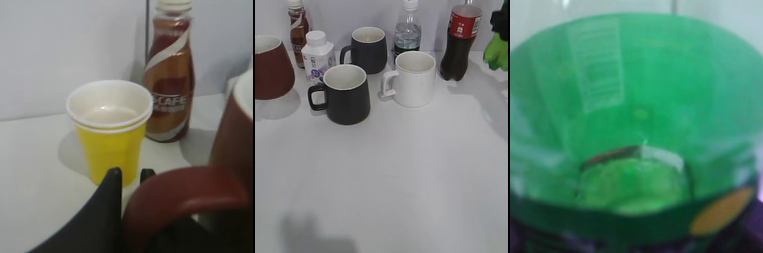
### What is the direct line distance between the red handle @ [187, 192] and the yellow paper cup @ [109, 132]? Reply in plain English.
Straight-line distance, the red handle @ [187, 192] to the yellow paper cup @ [109, 132]: 130 mm.

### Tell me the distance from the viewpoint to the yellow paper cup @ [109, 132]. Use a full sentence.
The range from the camera to the yellow paper cup @ [109, 132] is 196 mm.

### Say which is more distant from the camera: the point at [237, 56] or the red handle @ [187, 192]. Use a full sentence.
Of the point at [237, 56] and the red handle @ [187, 192], the more distant from the viewpoint is the point at [237, 56].

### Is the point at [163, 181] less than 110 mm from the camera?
Yep.

